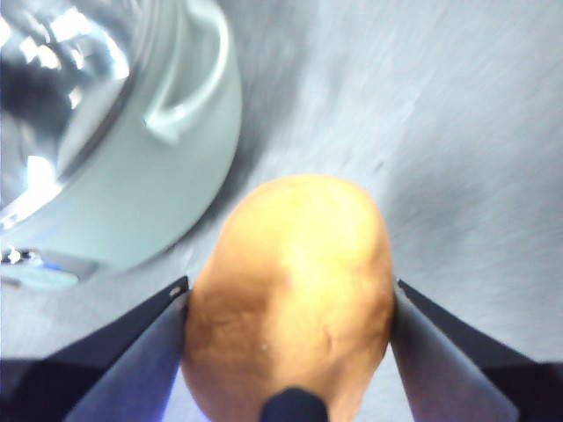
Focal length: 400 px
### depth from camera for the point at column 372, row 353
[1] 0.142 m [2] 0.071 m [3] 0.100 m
[3] 0.100 m

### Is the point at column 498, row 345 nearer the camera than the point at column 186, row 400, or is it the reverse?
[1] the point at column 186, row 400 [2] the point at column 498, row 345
[2] the point at column 498, row 345

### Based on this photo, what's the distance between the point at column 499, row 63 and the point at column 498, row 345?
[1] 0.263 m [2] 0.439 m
[1] 0.263 m

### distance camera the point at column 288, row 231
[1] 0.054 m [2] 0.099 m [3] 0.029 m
[2] 0.099 m

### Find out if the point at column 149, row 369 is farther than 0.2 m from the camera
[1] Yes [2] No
[2] No

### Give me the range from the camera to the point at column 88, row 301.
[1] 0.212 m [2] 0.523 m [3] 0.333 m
[3] 0.333 m

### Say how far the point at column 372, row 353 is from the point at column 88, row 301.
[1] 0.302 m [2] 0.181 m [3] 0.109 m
[1] 0.302 m

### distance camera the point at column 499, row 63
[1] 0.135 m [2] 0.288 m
[2] 0.288 m

